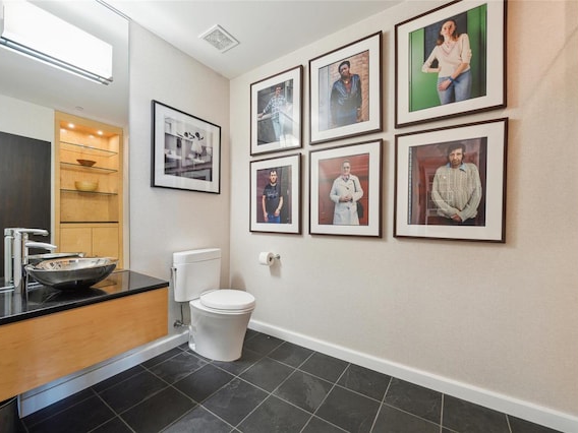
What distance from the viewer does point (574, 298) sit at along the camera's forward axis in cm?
120

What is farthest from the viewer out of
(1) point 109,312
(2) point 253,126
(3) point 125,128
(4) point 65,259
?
(2) point 253,126

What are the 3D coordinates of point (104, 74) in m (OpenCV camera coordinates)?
(-1.28, -0.98, 1.75)

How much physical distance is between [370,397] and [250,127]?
7.65 feet

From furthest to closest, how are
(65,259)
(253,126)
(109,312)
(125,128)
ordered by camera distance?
1. (253,126)
2. (125,128)
3. (65,259)
4. (109,312)

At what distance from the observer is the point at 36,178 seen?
1.38m

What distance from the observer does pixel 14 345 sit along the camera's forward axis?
3.09 feet

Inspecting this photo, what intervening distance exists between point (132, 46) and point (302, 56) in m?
1.30

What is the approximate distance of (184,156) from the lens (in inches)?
85.0

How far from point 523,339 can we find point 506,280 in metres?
0.32

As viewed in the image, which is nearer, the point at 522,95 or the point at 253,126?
the point at 522,95

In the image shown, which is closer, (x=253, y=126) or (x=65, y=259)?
(x=65, y=259)

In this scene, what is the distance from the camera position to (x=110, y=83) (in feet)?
5.81

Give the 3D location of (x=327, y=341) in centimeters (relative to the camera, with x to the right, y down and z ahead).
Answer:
(31, 100, 198)

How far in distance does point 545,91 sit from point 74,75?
8.98 ft

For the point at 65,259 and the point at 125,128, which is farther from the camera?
the point at 125,128

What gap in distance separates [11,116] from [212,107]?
1.40 meters

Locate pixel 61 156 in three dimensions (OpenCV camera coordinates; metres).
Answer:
(-1.32, -0.35, 1.47)

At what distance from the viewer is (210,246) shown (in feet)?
7.88

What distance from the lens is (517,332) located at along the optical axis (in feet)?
4.35

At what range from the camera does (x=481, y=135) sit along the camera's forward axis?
4.54ft

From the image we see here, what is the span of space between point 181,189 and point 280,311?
138cm

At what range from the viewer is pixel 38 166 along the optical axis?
139cm
